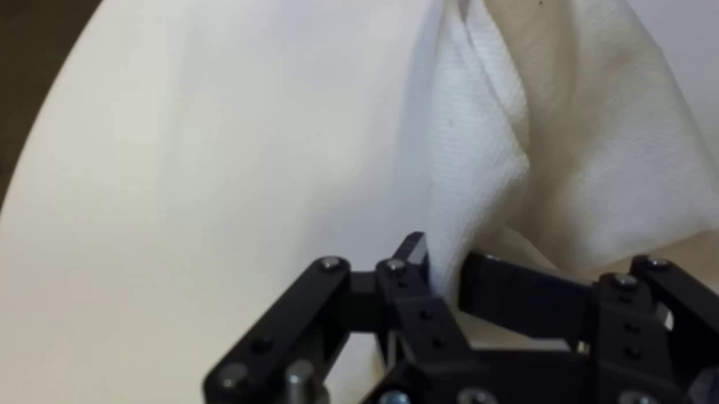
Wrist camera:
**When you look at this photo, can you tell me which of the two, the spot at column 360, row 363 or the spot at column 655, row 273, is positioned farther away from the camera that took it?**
My answer is the spot at column 360, row 363.

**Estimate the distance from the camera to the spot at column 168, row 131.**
Around 21.5 cm.

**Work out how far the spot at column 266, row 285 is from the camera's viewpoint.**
The camera is 22.4 cm from the spot at column 266, row 285.

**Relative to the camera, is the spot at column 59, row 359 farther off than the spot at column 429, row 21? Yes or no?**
yes

